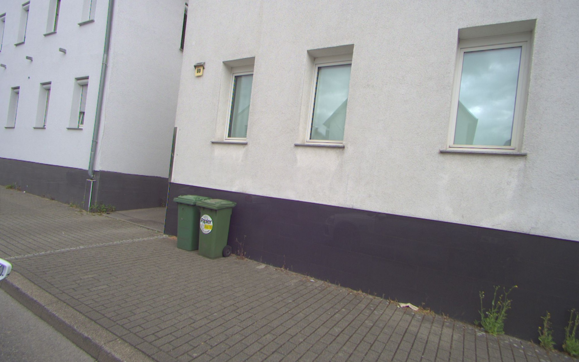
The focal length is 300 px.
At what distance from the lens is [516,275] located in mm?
3285

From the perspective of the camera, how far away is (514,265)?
330 cm

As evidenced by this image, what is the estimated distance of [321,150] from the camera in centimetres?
455

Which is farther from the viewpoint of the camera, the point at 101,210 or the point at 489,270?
the point at 101,210

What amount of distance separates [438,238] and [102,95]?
27.5ft

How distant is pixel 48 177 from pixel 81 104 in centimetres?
244

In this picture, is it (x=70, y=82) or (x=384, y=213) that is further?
(x=70, y=82)

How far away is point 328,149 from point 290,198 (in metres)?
0.96

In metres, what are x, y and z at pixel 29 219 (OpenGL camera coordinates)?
(-5.59, -0.62, -6.38)

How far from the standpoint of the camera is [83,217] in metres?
7.09

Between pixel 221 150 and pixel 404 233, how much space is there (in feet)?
11.5

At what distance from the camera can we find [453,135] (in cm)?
394

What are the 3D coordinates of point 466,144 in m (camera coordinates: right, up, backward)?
(2.30, 0.56, -3.88)

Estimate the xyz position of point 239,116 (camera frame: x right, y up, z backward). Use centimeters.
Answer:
(-100, 135, -579)

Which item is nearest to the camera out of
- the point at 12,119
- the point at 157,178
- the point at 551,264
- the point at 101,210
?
the point at 551,264

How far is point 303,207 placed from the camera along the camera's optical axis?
4.63m

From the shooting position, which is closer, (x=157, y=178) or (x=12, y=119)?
(x=157, y=178)

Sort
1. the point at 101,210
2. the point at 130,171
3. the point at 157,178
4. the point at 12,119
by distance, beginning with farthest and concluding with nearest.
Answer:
the point at 12,119 → the point at 157,178 → the point at 130,171 → the point at 101,210

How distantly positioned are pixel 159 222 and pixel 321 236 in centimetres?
485

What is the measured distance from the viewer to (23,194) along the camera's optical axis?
949cm

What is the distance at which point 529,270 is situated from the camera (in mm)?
3223

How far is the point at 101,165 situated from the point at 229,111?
4263mm

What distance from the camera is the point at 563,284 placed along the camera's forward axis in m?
3.10
